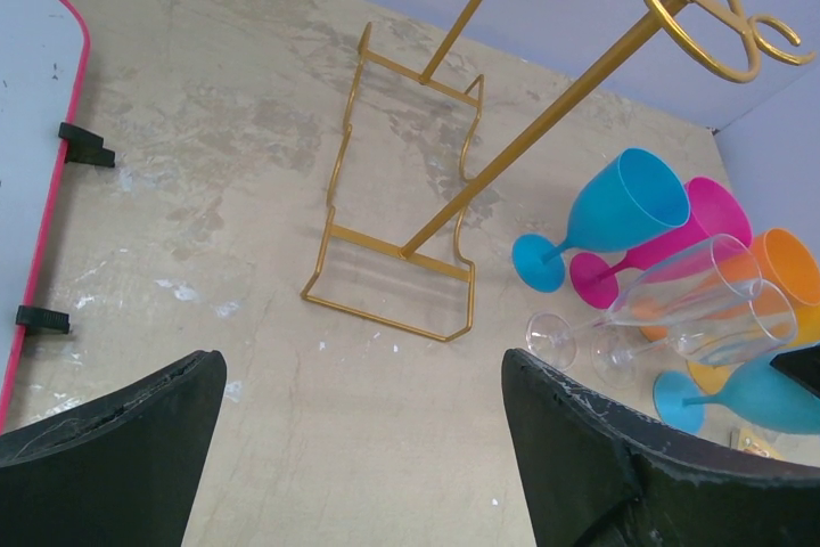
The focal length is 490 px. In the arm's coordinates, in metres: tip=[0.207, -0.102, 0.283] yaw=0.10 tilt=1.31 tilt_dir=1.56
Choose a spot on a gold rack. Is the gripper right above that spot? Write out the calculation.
Gold rack: at (572, 96)
Where the gripper would land: (241, 456)
Gap right in the image ≈ 0.122 m
Gap up in the image ≈ 0.167 m
Image right, in the arm's axes = (cos(yaw), sin(yaw)) = (cos(0.10), sin(0.10)) = (0.995, 0.100)
Image up, in the arm's axes = (-sin(yaw), cos(yaw)) = (-0.100, 0.995)
Move = gap right · image right + gap up · image up = 0.122 · (0.995, 0.100) + 0.167 · (-0.100, 0.995) = (0.105, 0.178) m
Target = tip + move = (0.207, -0.102) + (0.105, 0.178) = (0.312, 0.076) m
Length of the move = √(0.105² + 0.178²) = 0.207 m
Lined up (within 0.02 m)? 0.207 ≥ 0.02, so no
